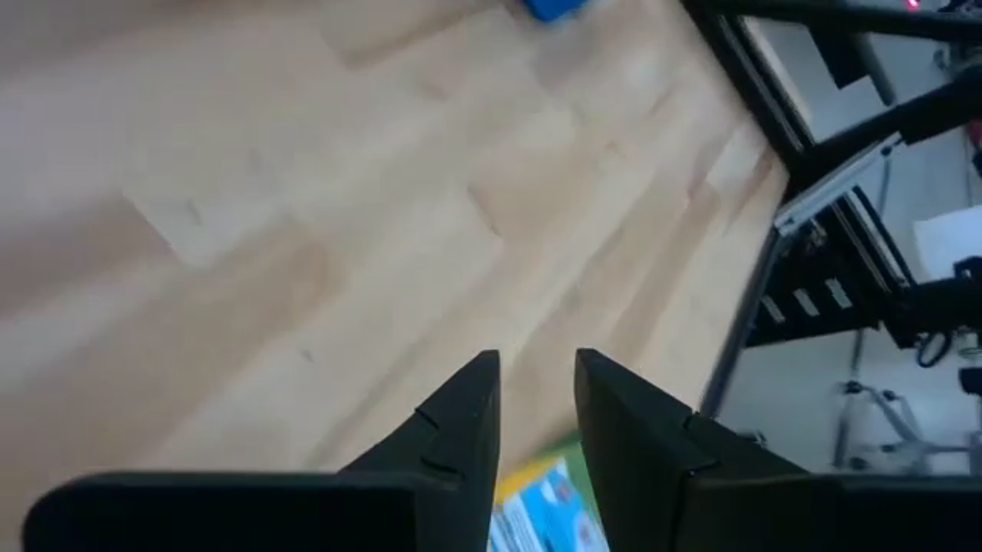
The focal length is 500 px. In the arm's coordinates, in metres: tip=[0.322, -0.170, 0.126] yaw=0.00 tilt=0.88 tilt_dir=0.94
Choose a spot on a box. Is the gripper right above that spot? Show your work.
Box: at (540, 499)
Where the gripper would land: (331, 405)
Offset right in the image ≈ 0.097 m
Offset up in the image ≈ -0.042 m
Image right, in the arm's axes = (cos(yaw), sin(yaw)) = (cos(0.00), sin(0.00)) = (1.000, 0.000)
Image up, in the arm's axes = (-sin(yaw), cos(yaw)) = (0.000, 1.000)
Move = offset right × image right + offset up × image up = 0.097 × (1.000, 0.000) + (-0.042) × (0.000, 1.000) = (0.097, -0.042) m
Goal = tip + move = (0.322, -0.170) + (0.097, -0.042) = (0.419, -0.212) m
Distance to move = √(0.097² + (-0.042)²) = 0.106 m
Lined up (within 0.02 m)? 0.106 ≥ 0.02, so no
